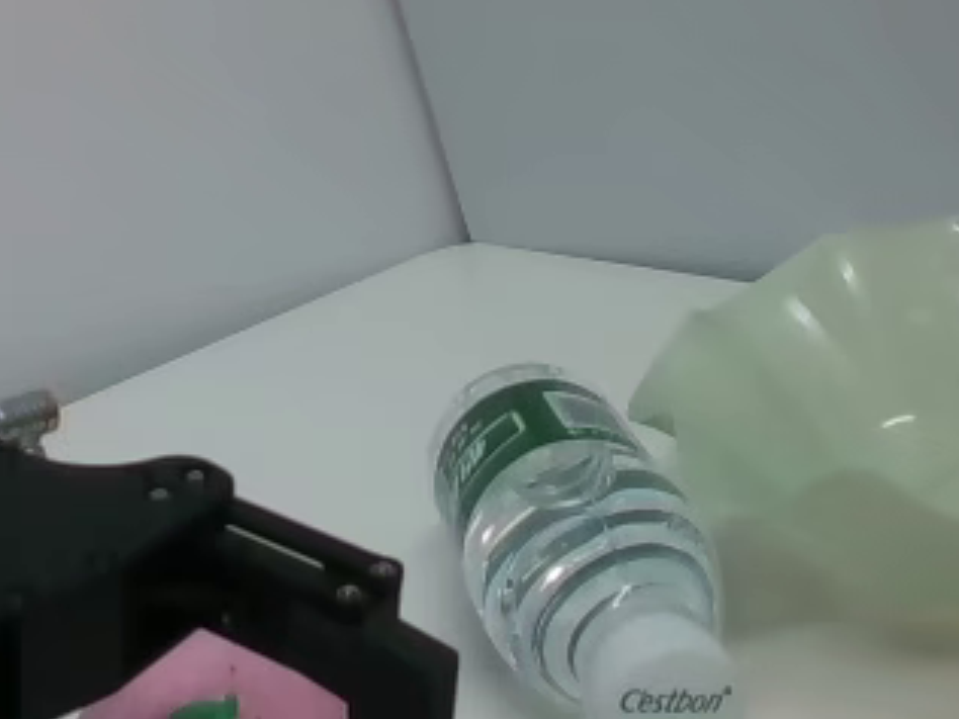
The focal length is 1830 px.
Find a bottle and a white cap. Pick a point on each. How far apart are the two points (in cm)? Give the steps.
Bottle: pixel (590, 562), depth ~ 41.7 cm
White cap: pixel (657, 684), depth ~ 38.2 cm
Difference in the image plane ~ 2.5 cm
Depth difference = 41.7 - 38.2 = 3.5 cm
Straight-line distance = sqrt(difference in the image plane**2 + depth difference**2) = sqrt(2.5**2 + 3.5**2) = 4.3 cm
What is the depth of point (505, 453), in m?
0.474
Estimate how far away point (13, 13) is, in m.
0.823
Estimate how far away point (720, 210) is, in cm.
74.8
